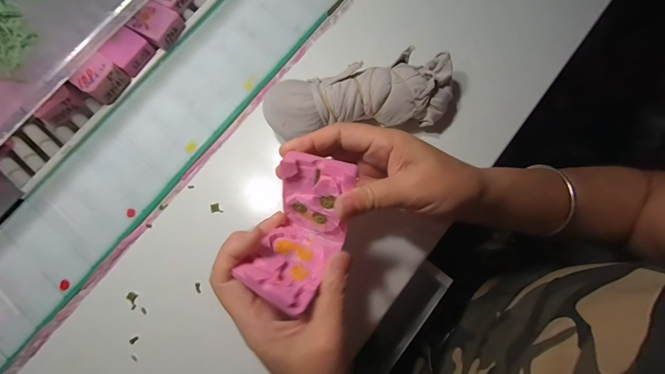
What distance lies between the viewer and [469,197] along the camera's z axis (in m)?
0.214

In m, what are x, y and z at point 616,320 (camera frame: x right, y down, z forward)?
(0.169, 0.079, 0.181)

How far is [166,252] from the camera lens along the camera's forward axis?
1.101 feet

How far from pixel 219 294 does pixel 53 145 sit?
337 mm

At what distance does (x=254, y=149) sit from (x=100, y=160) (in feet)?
0.559

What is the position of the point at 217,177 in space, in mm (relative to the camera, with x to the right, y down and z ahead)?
(-132, -11, 349)

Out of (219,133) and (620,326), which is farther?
(219,133)

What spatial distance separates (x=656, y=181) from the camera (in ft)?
0.865

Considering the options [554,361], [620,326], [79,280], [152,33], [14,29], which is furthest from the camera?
[152,33]

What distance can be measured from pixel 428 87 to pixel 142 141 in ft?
1.047

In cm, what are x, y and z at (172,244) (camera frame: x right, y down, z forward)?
(-17.8, 6.4, 33.8)

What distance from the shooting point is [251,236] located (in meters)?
0.198

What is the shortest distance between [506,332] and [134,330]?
0.355 meters

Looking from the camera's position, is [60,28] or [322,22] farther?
[322,22]

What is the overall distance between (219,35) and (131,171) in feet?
0.622

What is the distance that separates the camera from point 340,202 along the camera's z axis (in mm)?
200

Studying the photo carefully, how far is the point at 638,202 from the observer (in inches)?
10.24

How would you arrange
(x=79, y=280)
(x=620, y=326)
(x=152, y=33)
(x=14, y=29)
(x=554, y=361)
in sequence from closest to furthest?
1. (x=620, y=326)
2. (x=554, y=361)
3. (x=14, y=29)
4. (x=79, y=280)
5. (x=152, y=33)

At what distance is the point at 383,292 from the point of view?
0.309 metres

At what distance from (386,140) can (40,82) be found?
307mm

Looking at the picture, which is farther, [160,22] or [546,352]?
[160,22]

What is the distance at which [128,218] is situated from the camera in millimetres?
332

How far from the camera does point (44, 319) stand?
316mm
